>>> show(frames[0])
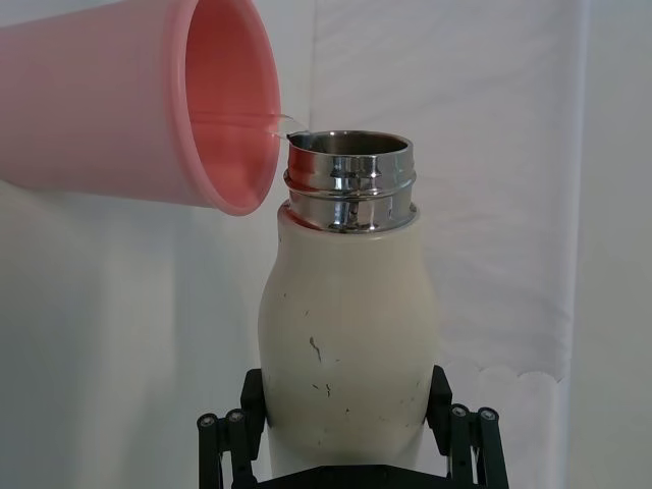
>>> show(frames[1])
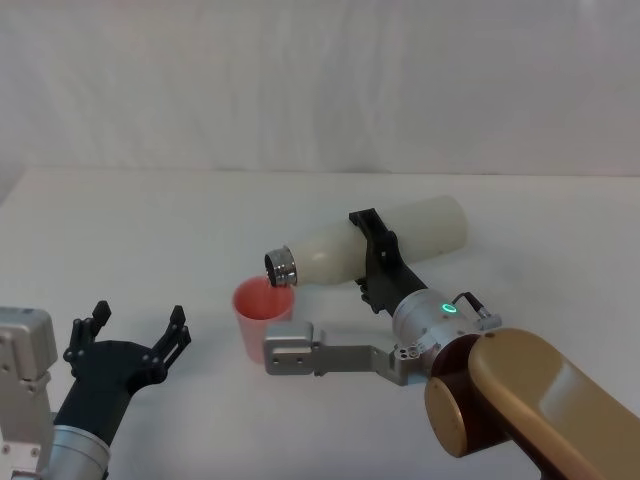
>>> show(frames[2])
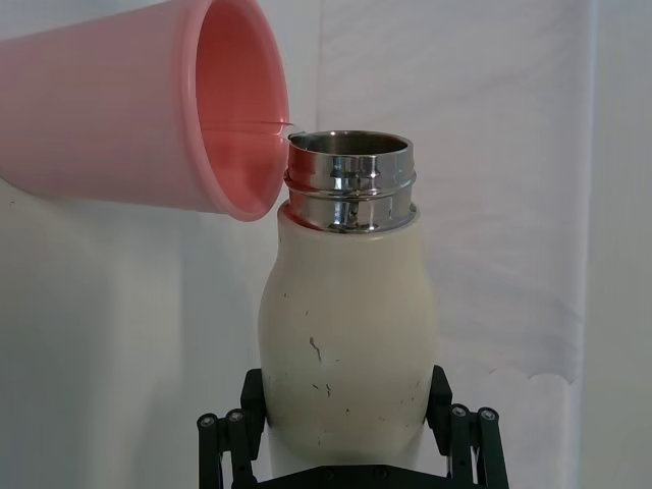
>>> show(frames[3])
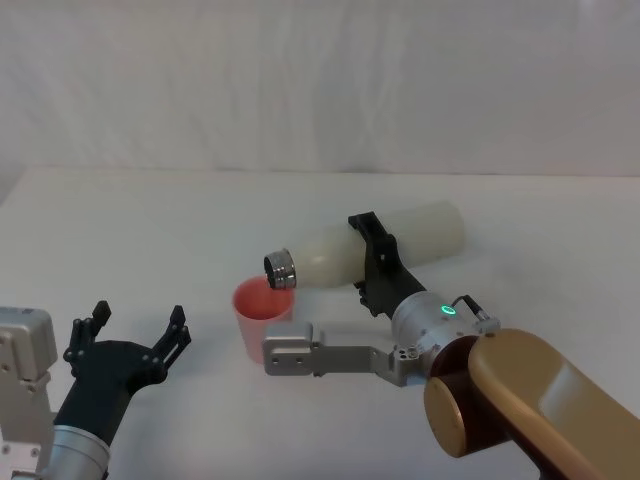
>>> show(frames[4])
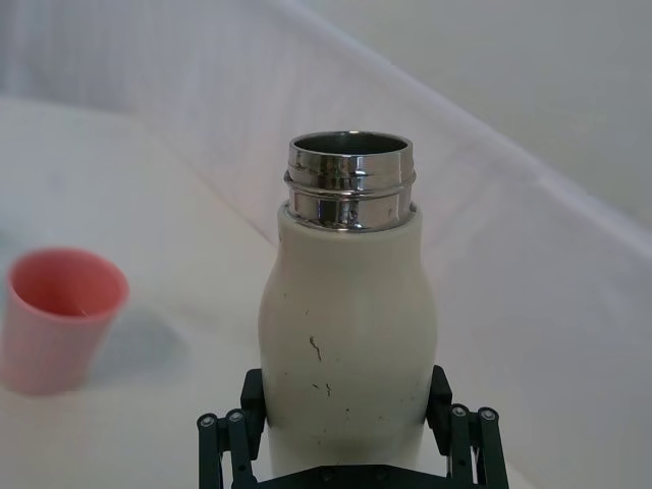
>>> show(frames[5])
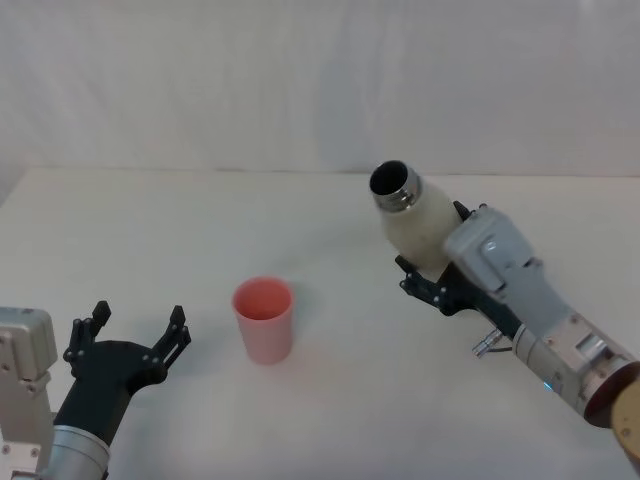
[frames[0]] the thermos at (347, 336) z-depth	4.8 in
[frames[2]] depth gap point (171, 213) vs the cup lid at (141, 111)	4.9 in
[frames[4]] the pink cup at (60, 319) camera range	9.0 in
